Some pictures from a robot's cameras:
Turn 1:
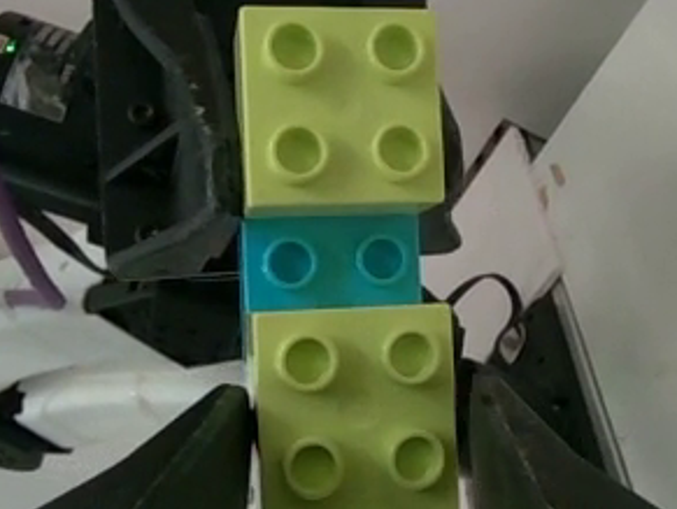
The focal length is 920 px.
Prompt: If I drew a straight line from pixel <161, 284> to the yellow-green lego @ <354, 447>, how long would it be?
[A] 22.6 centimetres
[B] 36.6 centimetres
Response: A

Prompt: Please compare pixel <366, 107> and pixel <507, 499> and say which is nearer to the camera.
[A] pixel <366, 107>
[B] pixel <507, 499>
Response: B

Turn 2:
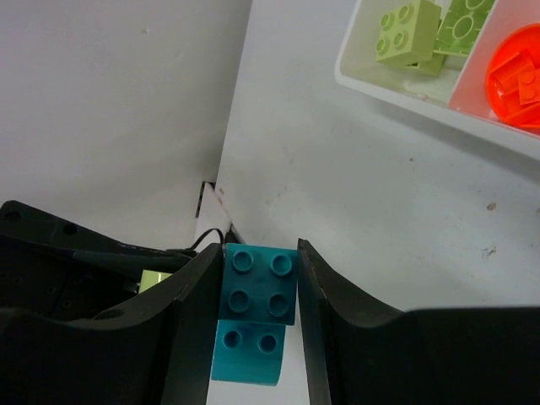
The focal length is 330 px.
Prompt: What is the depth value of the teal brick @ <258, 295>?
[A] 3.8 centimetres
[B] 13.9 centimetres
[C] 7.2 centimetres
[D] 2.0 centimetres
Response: B

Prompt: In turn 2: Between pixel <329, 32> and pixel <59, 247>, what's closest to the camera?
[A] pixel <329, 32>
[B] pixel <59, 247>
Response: B

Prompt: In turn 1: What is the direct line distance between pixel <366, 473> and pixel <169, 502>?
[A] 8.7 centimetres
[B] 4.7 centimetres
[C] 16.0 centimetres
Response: B

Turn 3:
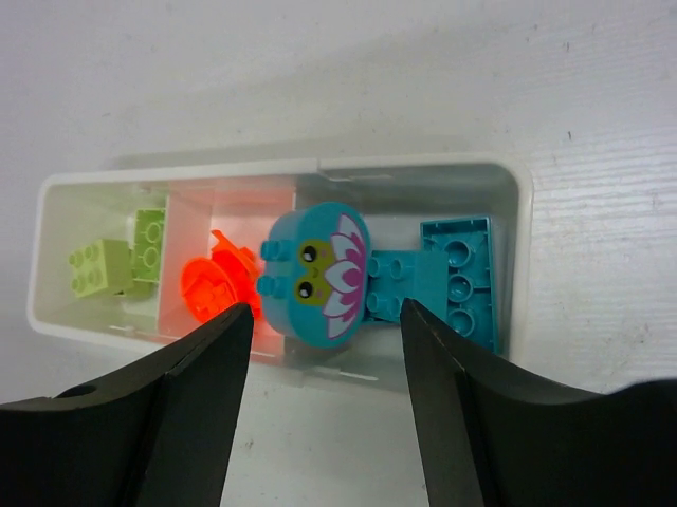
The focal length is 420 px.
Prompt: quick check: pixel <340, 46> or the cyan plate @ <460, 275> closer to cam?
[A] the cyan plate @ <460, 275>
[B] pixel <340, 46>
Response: A

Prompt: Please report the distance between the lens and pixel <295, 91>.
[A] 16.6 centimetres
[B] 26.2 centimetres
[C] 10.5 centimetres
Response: B

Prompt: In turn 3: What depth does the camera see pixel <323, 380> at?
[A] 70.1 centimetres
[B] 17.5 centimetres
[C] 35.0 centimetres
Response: B

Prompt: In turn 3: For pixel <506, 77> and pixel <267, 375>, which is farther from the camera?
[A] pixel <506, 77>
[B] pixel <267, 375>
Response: A

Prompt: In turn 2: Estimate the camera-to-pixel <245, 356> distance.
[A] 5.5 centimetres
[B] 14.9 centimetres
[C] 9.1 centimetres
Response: B

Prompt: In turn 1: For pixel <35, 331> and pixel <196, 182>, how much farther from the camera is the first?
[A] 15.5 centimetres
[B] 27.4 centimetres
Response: B

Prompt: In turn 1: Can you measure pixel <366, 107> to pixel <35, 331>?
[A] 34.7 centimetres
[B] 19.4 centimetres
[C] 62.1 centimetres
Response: A

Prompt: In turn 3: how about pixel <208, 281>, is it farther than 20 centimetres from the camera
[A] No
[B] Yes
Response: B

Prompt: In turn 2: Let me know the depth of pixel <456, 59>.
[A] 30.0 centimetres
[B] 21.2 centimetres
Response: B

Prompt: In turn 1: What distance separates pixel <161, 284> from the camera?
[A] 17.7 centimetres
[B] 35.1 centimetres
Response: B

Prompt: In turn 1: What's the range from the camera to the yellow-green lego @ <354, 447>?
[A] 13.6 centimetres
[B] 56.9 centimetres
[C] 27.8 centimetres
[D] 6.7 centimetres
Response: A

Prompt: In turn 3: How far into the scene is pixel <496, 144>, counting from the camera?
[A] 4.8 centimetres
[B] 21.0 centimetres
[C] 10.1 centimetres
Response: B

